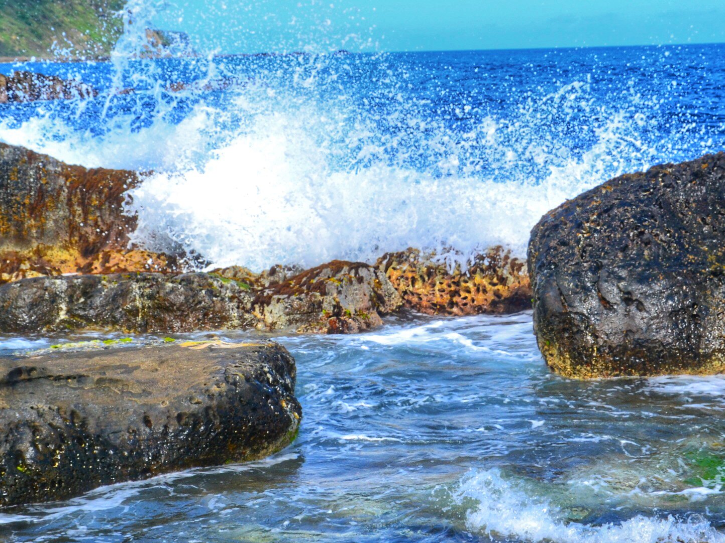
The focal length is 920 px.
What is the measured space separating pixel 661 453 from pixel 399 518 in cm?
154

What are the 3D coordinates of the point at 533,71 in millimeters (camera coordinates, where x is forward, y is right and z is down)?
(64421, 12032, -14107)

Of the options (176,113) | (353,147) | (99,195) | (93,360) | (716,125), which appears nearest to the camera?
(93,360)

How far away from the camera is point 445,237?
918 cm

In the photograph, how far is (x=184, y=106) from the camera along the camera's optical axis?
36652mm

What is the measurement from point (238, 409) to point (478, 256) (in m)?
4.56

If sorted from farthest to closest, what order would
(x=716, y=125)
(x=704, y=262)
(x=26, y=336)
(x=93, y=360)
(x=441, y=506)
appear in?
(x=716, y=125)
(x=26, y=336)
(x=704, y=262)
(x=93, y=360)
(x=441, y=506)

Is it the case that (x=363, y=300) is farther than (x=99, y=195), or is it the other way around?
(x=99, y=195)

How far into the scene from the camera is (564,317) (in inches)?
245

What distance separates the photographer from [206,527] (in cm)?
390

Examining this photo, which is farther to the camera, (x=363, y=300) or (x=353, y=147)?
(x=353, y=147)

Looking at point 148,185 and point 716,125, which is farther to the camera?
point 716,125

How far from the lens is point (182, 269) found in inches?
379

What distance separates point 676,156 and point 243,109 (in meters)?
7.50

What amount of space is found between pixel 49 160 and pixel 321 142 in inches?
139

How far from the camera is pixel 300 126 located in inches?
481

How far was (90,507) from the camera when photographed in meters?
4.18

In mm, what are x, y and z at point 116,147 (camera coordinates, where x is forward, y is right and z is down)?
(12794, -3437, -1733)

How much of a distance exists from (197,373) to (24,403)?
88 cm

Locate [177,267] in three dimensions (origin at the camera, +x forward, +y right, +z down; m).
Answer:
(9.65, -1.94, -0.04)

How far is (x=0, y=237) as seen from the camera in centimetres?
987

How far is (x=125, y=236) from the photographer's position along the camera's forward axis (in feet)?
32.8

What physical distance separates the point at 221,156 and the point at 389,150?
548cm
